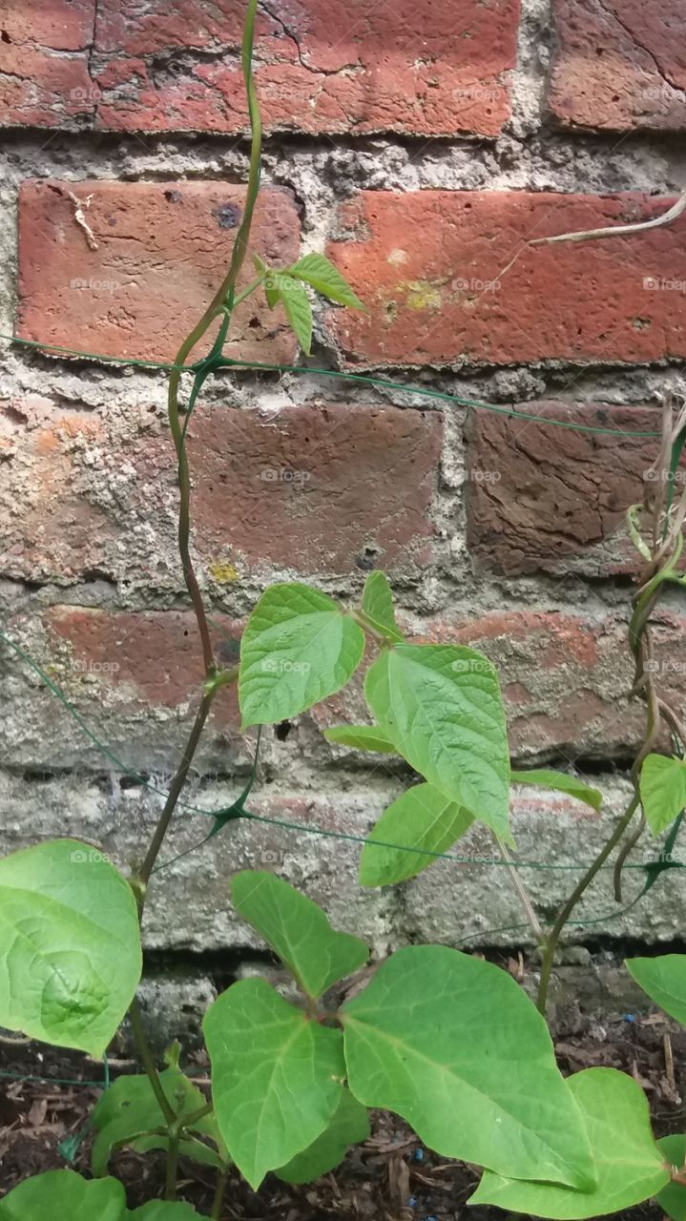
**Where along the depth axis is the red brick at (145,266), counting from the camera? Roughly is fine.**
Roughly 19 in.

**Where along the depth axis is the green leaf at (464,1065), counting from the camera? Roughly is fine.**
Roughly 15 in.

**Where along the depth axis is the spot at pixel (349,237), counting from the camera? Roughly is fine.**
Roughly 19 in.

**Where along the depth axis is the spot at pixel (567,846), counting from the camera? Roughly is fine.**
Roughly 20 in.

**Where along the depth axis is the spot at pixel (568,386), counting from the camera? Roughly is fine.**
Roughly 20 in.

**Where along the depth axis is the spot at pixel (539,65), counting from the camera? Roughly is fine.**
Roughly 19 in.

